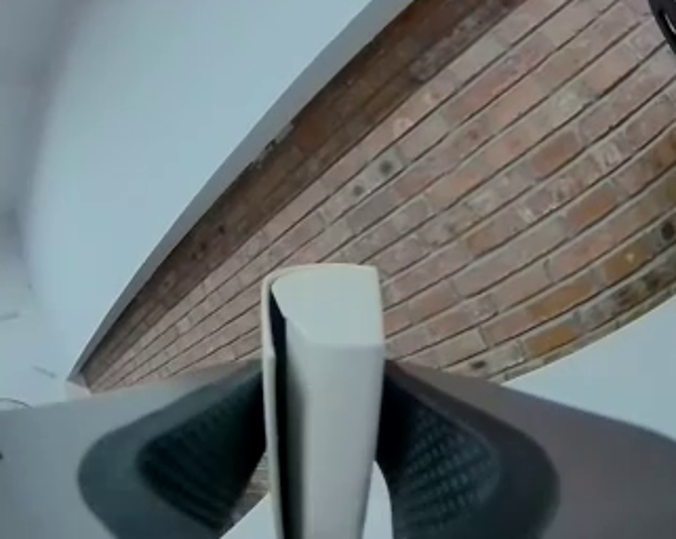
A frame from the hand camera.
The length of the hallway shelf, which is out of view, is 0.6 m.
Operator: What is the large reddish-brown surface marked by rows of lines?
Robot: It is an area of brickwork.
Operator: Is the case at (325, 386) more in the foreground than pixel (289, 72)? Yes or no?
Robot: Yes.
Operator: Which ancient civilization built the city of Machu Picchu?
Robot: Machu Picchu was built by the Inca civilization.
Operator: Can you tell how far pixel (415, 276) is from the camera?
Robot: Approx. 707 millimetres.
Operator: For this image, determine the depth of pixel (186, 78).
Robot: Approx. 724 millimetres.
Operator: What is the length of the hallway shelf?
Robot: 0.6 m
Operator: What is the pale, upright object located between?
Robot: The two dark gripper fingers.
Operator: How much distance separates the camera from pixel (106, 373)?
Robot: Approx. 1963 millimetres.
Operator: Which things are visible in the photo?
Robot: The photo shows a pale box-like object, two dark gripper fingers, brickwork and plain white surfaces.
